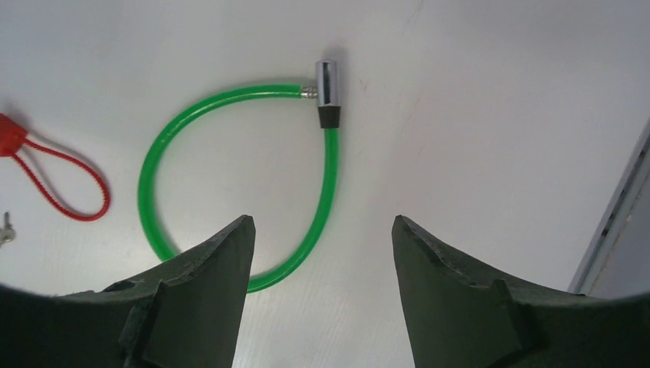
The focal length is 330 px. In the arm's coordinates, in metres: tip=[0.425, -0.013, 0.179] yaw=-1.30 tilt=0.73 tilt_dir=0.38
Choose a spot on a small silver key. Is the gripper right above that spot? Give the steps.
Small silver key: at (8, 233)
Where the gripper would land: (343, 171)
Offset right in the image ≈ -0.366 m
Offset up in the image ≈ -0.072 m
Image right, in the arm's axes = (cos(yaw), sin(yaw)) = (cos(-1.30), sin(-1.30)) = (0.267, -0.964)
Image up, in the arm's axes = (-sin(yaw), cos(yaw)) = (0.964, 0.267)
Move = offset right * image right + offset up * image up = -0.366 * (0.267, -0.964) + (-0.072) * (0.964, 0.267) = (-0.167, 0.334) m
Target = tip + move = (0.425, -0.013) + (-0.167, 0.334) = (0.258, 0.321) m
Length of the move = sqrt((-0.167)^2 + 0.334^2) = 0.373 m
Lined up (within 0.02 m)? 0.373 >= 0.02, so no
